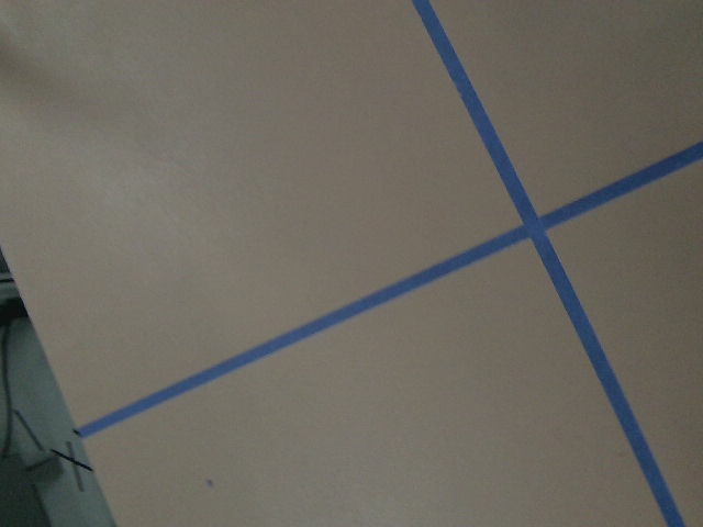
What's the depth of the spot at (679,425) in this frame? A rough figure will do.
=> 33 centimeters.
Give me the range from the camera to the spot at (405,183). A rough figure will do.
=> 37 centimeters.
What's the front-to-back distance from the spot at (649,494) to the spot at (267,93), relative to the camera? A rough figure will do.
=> 6 centimeters.
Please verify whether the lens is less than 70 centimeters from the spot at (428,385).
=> Yes.
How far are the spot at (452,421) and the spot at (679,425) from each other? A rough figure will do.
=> 14 centimeters.
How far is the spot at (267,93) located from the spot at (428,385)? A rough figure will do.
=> 25 centimeters.
